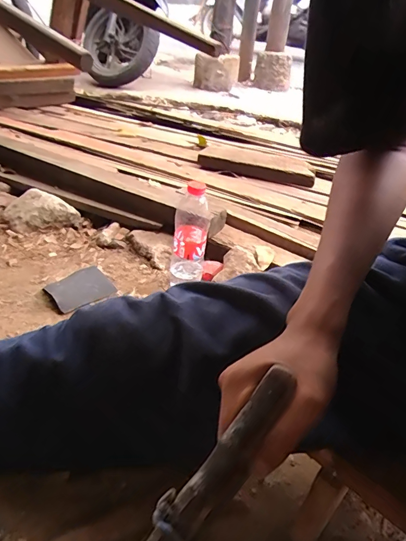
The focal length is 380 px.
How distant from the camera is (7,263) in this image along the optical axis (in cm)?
83.7

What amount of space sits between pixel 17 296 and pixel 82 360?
409 mm

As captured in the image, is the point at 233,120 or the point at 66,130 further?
the point at 233,120

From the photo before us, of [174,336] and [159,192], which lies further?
[159,192]

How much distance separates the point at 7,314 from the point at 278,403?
1.947ft

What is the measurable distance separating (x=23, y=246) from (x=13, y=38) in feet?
5.392

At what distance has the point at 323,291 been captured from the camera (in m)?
0.305

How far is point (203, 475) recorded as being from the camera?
0.235m

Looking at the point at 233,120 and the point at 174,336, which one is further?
the point at 233,120

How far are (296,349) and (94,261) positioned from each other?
64.5 centimetres

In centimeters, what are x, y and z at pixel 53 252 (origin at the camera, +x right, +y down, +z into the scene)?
(-33.8, -4.2, 87.1)

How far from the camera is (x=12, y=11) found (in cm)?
178.3

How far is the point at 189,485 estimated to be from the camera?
0.771ft

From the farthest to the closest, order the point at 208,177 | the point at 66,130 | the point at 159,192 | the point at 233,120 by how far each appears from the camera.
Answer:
the point at 233,120, the point at 66,130, the point at 208,177, the point at 159,192

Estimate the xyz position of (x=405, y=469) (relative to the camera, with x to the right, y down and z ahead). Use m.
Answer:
(0.180, 0.178, 0.340)

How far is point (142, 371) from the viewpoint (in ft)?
1.258

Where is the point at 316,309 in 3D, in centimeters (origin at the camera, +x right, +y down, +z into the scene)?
(8.8, 3.0, 29.6)

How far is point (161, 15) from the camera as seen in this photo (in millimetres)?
2120

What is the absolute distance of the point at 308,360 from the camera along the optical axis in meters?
0.264

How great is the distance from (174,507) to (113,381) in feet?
0.581

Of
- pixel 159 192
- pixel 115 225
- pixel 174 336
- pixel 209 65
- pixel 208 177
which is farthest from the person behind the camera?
pixel 209 65

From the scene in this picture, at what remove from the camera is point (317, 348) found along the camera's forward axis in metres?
0.274

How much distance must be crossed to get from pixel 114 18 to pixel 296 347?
2.410 m
